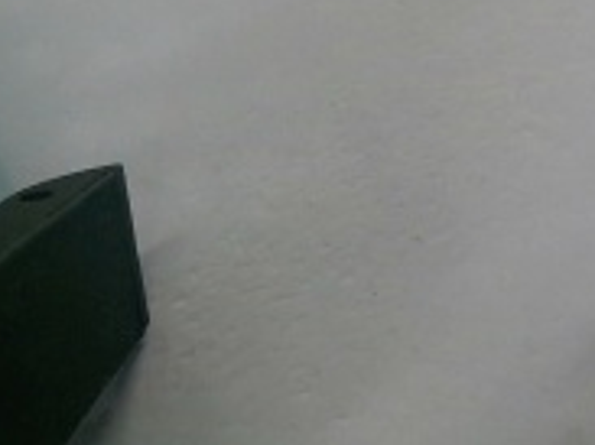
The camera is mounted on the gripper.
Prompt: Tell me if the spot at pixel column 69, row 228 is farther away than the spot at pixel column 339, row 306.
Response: Nope

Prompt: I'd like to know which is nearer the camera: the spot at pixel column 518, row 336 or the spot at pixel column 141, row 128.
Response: The spot at pixel column 518, row 336

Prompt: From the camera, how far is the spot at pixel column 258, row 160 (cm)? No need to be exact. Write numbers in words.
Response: Eleven centimetres

